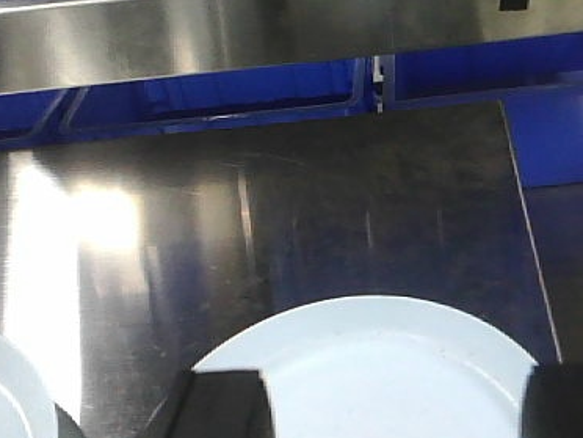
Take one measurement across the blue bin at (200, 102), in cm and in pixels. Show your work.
True span ≈ 44.5 cm
Edge pixels: (63, 116), (370, 85)
Span in pixels = sqrt((370 - 63)^2 + (116 - 85)^2) = 309 px
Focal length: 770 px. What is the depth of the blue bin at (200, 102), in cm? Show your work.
Depth = focal length * true span / span in pixels = 770 * 44.5 / 309 = 110.9 cm
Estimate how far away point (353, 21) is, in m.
0.506
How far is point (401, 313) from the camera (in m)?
0.374
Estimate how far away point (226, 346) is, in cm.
36.3
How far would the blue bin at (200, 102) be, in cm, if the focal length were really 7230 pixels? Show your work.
Depth = focal length * true span / span in pixels = 7230 * 44.5 / 309 = 1041.2 cm
